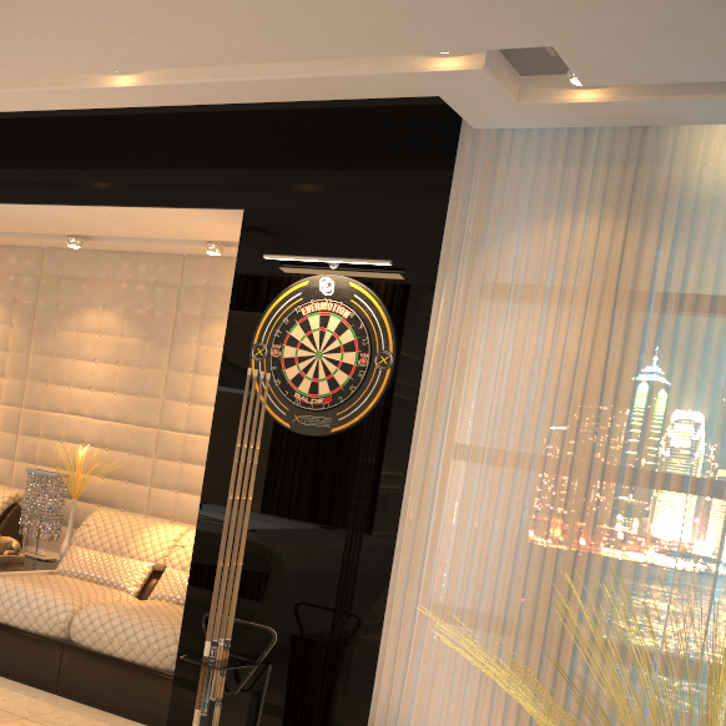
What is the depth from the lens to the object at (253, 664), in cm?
428.7
